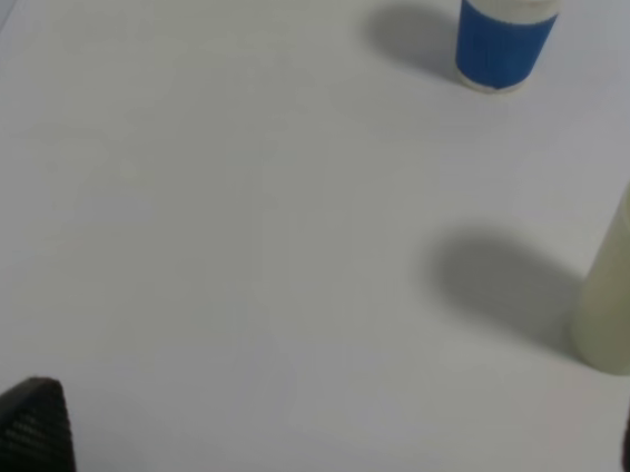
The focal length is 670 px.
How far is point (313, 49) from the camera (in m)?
0.529
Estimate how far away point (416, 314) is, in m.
0.373
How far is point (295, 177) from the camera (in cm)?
44.2
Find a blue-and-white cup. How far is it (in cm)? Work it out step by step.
Location: (503, 48)
Edge pixels: (456, 43), (544, 43)
Apparent span = 544 − 456 = 88 px
Real span ≈ 5.7 cm
Distance = focal length × real span / apparent span = 670 × 5.7 / 88 = 43.4 cm
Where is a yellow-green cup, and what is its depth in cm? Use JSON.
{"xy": [618, 297], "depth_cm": 30.6}
